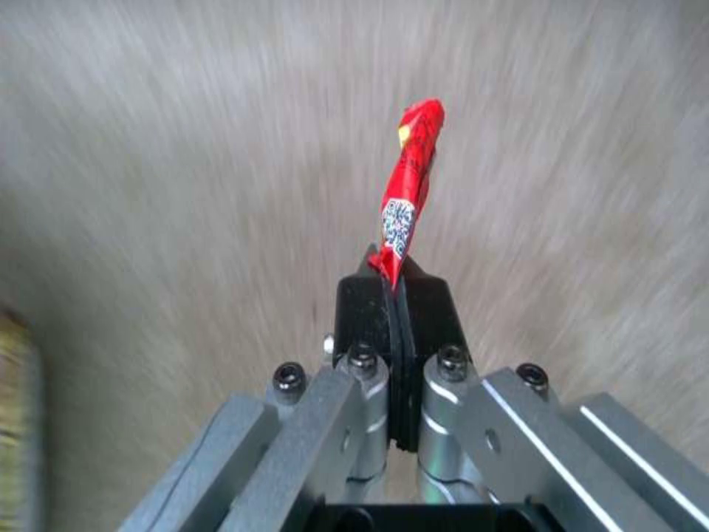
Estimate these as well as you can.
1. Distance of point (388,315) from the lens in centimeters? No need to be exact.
~12 cm
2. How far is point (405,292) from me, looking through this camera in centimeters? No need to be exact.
~12 cm
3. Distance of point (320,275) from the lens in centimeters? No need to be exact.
~29 cm
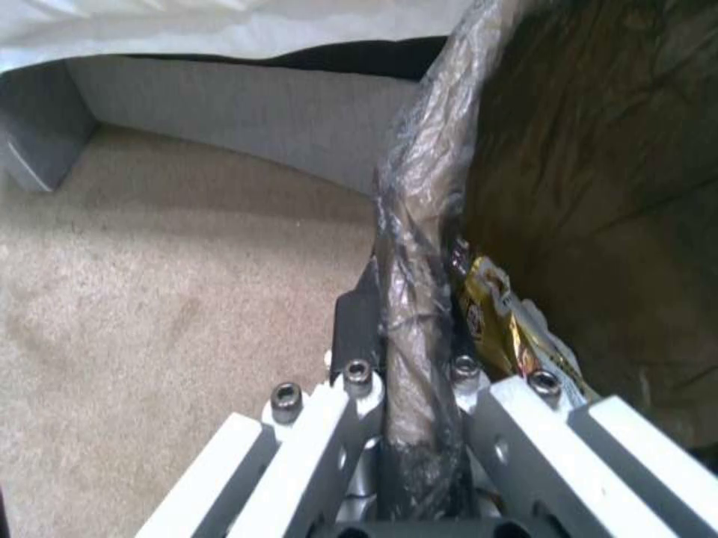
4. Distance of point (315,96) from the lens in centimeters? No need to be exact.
~54 cm
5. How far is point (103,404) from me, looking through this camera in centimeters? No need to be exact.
~47 cm
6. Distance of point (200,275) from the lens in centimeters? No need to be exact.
~56 cm
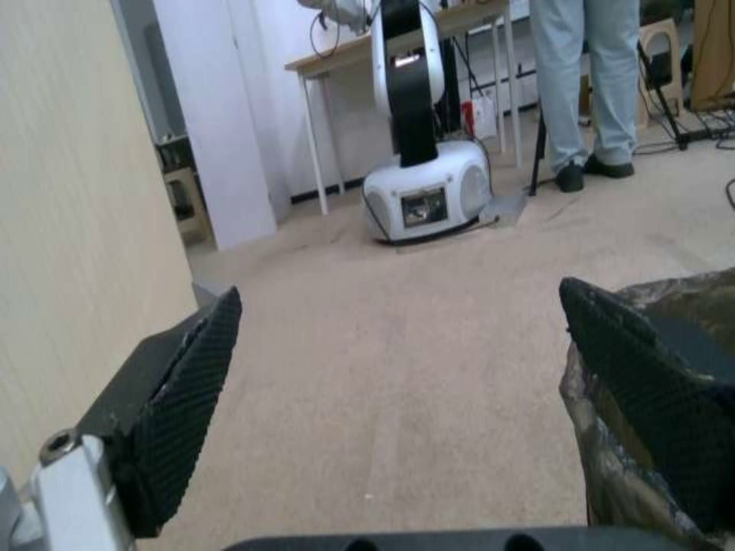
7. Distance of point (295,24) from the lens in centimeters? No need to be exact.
~249 cm
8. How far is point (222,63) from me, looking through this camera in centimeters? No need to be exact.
~215 cm
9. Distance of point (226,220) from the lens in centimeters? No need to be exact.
~240 cm
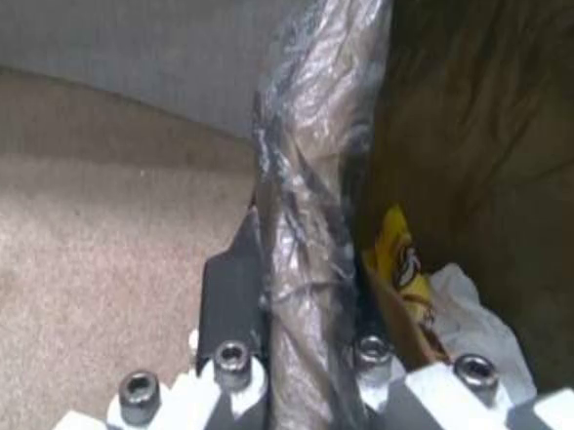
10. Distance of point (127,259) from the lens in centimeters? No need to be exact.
~54 cm
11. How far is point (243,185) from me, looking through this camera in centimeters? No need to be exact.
~61 cm
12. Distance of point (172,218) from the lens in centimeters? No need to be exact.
~57 cm
